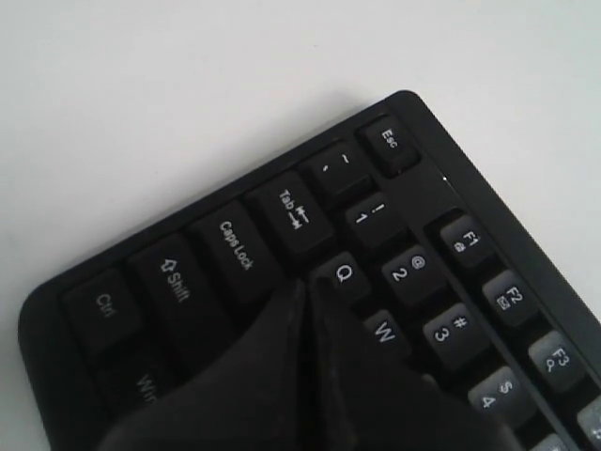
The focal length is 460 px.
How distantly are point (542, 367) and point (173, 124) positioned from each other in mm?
137

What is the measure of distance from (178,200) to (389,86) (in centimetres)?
8.9

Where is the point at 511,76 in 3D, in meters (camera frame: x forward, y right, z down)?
(0.183, 0.083, -0.051)

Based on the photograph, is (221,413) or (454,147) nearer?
(221,413)

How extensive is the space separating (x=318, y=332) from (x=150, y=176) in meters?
0.09

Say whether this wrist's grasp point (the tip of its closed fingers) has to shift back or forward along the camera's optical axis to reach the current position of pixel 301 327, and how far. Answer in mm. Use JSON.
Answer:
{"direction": "back", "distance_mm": 27}

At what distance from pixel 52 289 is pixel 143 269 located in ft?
0.09

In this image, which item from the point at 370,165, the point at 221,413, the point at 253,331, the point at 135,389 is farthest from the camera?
the point at 370,165

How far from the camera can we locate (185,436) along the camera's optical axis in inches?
1.98

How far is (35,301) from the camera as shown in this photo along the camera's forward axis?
5.06 inches

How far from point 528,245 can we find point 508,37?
9.8cm

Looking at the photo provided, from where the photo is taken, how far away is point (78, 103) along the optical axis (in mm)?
164

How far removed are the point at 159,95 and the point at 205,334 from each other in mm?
90

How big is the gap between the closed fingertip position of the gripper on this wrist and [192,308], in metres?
0.03

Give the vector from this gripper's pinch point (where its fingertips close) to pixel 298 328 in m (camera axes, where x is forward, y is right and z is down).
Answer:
(-0.030, -0.002, -0.010)

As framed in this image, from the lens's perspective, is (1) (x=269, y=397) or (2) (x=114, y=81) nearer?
(1) (x=269, y=397)

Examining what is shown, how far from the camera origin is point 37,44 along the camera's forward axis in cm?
17.1

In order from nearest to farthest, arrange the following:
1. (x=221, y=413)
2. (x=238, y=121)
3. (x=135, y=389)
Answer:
(x=221, y=413)
(x=135, y=389)
(x=238, y=121)

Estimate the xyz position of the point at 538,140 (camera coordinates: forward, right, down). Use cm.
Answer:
(17.3, 8.9, -2.5)

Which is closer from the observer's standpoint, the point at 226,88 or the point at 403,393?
the point at 403,393

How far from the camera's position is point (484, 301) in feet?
0.42

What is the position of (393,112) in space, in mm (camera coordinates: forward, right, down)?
(151, 31, -31)

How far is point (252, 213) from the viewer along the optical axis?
0.445 feet

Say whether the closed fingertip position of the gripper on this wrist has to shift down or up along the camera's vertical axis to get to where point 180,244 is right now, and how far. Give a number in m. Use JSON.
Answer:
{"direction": "up", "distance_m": 0.023}

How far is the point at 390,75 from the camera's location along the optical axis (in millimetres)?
179

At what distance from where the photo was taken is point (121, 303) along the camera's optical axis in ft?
0.41

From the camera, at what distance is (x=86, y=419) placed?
0.389 ft
